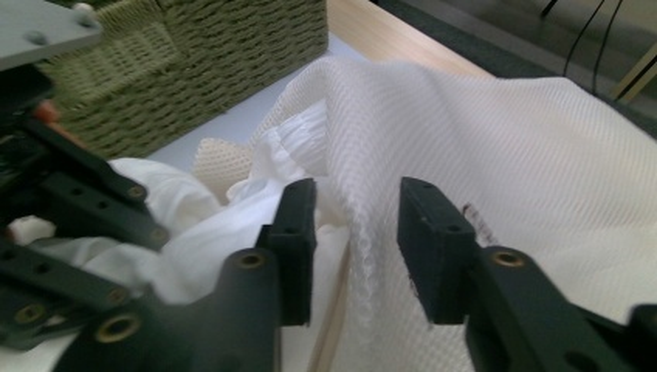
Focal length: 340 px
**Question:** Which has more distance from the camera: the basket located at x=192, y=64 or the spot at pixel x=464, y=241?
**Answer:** The basket located at x=192, y=64.

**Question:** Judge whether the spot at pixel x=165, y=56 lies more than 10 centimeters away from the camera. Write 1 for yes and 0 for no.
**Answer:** 1

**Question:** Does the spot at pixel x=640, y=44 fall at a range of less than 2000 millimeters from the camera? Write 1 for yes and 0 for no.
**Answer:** 1

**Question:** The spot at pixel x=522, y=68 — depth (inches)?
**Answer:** 51.7 inches.

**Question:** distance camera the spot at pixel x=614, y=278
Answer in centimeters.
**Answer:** 19.9 centimeters.

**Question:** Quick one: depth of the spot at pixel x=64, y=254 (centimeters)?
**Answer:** 13.1 centimeters.

